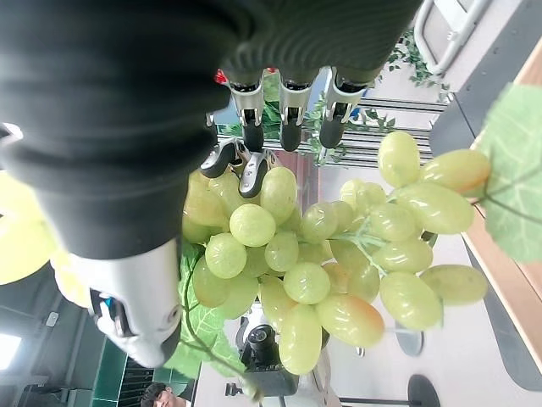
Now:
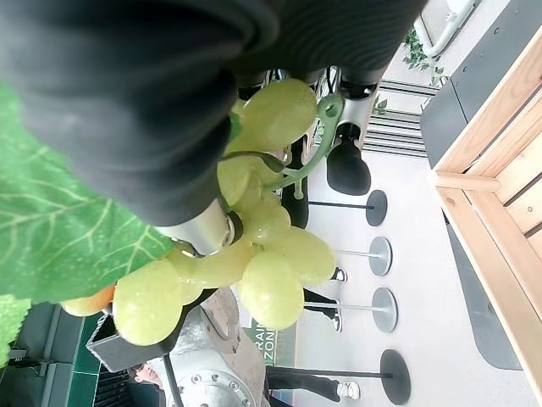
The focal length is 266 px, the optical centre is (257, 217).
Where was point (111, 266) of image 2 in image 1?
hidden
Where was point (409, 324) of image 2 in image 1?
[436, 346]
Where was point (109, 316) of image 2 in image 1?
hidden
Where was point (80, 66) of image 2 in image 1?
on the gripper
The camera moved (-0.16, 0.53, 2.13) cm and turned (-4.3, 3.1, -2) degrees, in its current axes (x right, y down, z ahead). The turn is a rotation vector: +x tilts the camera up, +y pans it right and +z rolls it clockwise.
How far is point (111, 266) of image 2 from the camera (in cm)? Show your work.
In image 1: hidden, so can't triangulate
Depth by eye ≈ 10.5 cm
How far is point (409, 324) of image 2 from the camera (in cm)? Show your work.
In image 1: (436, 346)
Lens distortion: small
Corrected for the turn = (436, 346) rotated by (4.3, -3.1, 2) degrees = (407, 324)
Disparity in x = 407 - 409 = -2 px, too small to triangulate
Depth by eye ≈ 162.4 cm
